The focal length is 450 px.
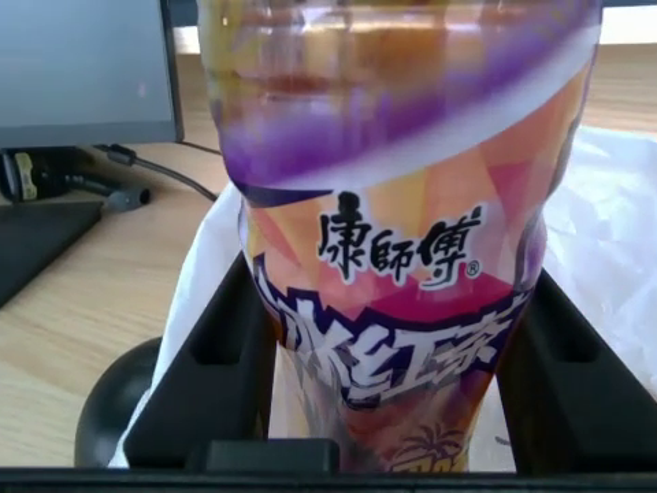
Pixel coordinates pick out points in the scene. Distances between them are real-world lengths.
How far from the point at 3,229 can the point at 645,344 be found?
0.511 metres

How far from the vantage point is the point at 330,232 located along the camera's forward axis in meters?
0.069

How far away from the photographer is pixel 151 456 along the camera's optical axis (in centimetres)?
6.7

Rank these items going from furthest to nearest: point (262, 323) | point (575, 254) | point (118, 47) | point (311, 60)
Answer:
point (118, 47) → point (575, 254) → point (262, 323) → point (311, 60)

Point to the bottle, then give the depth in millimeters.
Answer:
(398, 206), 65 millimeters

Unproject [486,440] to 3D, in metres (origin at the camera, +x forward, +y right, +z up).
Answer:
(0.210, 0.074, -0.092)

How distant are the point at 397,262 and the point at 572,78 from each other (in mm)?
36

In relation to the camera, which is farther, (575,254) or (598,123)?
(598,123)

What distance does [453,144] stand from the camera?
2.40 inches

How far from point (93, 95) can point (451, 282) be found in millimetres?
343

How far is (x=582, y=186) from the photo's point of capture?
179mm

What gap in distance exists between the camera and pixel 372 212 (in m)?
0.066

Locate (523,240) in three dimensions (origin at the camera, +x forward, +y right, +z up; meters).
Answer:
(0.074, 0.032, 0.001)

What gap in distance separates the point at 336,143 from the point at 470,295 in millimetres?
35

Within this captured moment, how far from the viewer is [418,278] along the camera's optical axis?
2.84 inches

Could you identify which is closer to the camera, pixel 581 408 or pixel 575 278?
pixel 581 408

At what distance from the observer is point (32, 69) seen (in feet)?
1.088

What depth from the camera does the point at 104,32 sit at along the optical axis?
1.061ft
